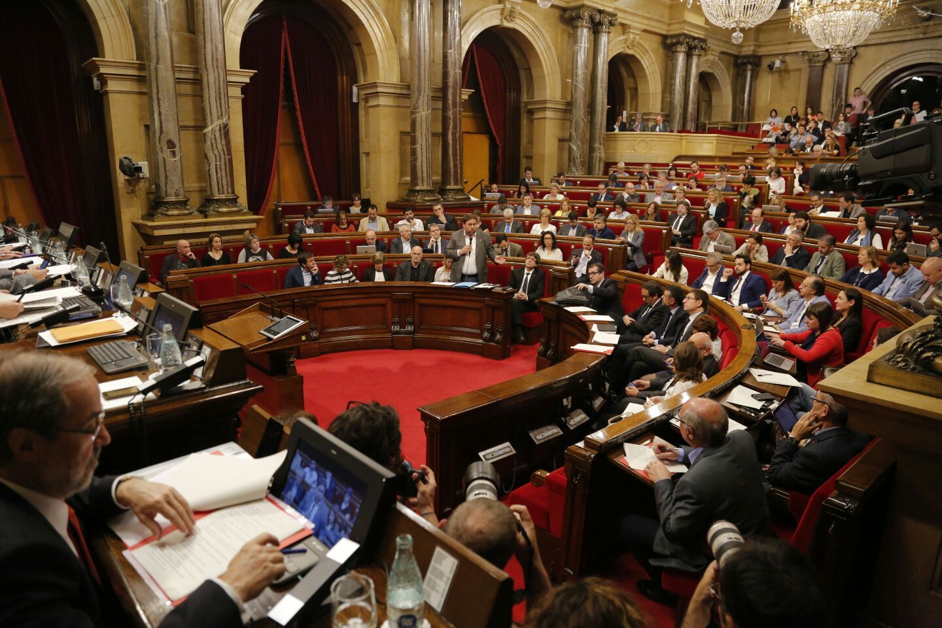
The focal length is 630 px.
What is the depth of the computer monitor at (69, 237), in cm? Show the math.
Opposite edges: (72, 225), (64, 251)
Actual size: about 25.8 cm
Apparent size = sqrt((72 - 64)^2 + (251 - 225)^2) = 27 px
Distance = focal length * actual size / apparent size = 630 * 25.8 / 27 = 602.0 cm
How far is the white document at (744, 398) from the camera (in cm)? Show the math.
Opposite edges: (729, 392), (764, 403)
Actual size: about 18.7 cm
Apparent size = sqrt((764 - 729)^2 + (403 - 392)^2) = 37 px
Distance = focal length * actual size / apparent size = 630 * 18.7 / 37 = 318.4 cm
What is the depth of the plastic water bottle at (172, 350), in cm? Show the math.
Opposite edges: (166, 323), (172, 369)
Actual size: about 18.9 cm
Apparent size = sqrt((172 - 166)^2 + (369 - 323)^2) = 46 px
Distance = focal length * actual size / apparent size = 630 * 18.9 / 46 = 258.8 cm
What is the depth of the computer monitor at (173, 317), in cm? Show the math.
Opposite edges: (154, 304), (200, 322)
Actual size: about 22.7 cm
Apparent size = sqrt((200 - 154)^2 + (322 - 304)^2) = 49 px
Distance = focal length * actual size / apparent size = 630 * 22.7 / 49 = 291.9 cm
